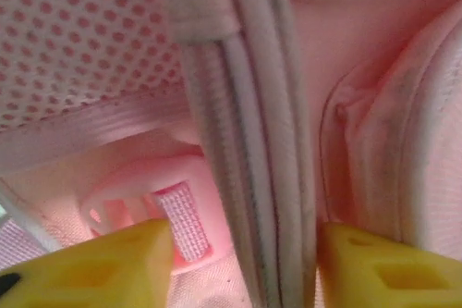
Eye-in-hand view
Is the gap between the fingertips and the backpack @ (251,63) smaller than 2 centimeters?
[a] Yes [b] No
b
